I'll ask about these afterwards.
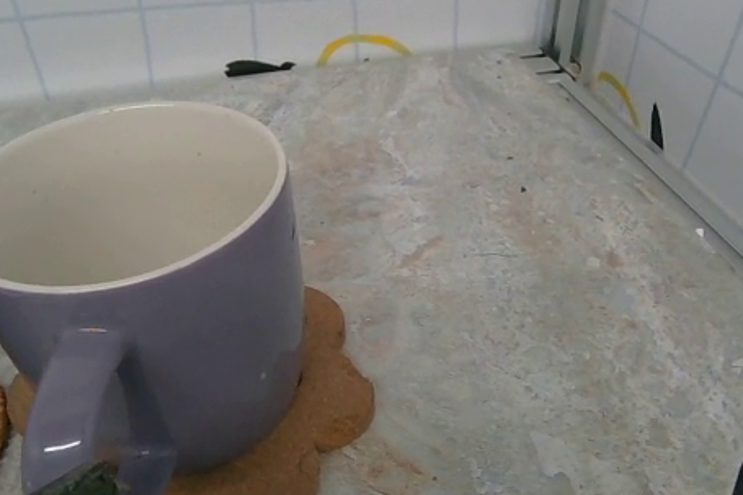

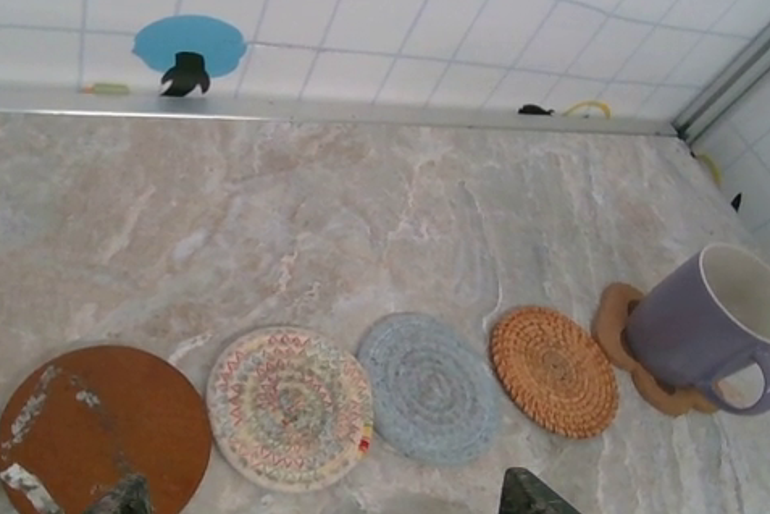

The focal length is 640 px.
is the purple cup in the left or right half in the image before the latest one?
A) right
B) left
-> B
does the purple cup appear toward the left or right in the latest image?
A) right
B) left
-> A
